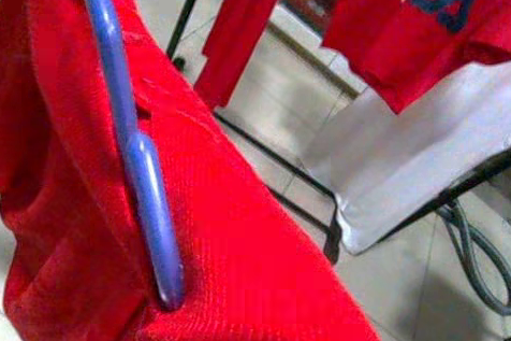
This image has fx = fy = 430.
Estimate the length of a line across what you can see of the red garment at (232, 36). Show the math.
Real size ~ 9.7 cm
Edges: (213, 26), (254, 47)
Size in pixels = sqrt((254 - 213)**2 + (47 - 26)**2) = 46 px
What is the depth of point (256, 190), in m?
0.090
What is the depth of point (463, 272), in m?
1.329
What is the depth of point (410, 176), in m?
0.983
